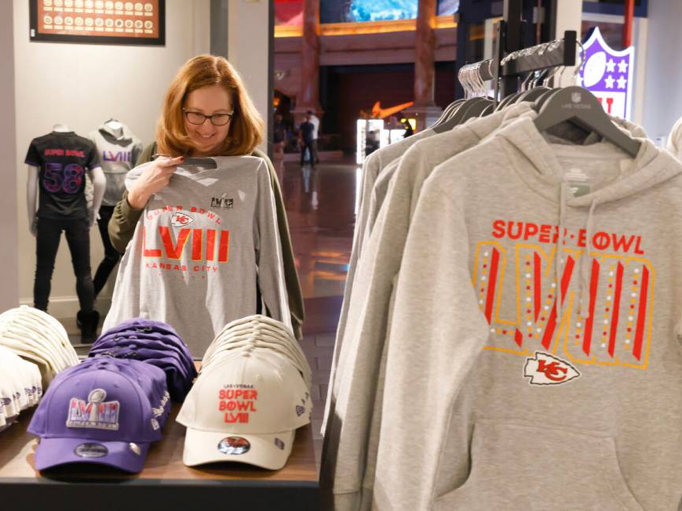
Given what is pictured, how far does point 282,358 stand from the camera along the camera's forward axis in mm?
1415

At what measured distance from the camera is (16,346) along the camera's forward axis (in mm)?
1464

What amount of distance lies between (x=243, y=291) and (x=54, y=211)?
371 cm

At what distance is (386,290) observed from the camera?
1.46 metres

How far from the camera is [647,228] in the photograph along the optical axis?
1.46 meters

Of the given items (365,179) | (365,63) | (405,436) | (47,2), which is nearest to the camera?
(405,436)

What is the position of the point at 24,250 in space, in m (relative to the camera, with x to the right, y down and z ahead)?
(-2.43, -0.04, 6.44)

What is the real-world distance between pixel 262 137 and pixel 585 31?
5622 mm

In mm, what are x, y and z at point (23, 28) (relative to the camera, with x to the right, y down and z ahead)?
(-2373, -1696, 6261)

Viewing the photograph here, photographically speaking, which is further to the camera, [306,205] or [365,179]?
[306,205]

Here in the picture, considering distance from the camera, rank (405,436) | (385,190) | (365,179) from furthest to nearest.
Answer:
(365,179) → (385,190) → (405,436)

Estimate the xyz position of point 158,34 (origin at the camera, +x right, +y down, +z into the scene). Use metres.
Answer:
(-1.41, -1.71, 6.49)

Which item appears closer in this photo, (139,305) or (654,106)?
(139,305)

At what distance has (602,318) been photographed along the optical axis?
4.80 feet

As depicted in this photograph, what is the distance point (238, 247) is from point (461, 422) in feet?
3.69

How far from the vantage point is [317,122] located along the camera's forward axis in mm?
28091

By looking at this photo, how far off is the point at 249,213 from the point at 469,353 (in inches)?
47.5

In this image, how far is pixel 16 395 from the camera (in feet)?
4.48

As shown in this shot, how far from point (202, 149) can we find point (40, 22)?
14.7 feet

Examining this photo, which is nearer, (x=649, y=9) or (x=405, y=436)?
(x=405, y=436)

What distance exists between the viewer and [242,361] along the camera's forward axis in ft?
4.45

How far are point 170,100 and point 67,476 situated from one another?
1.36 meters

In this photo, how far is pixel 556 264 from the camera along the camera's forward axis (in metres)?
1.45
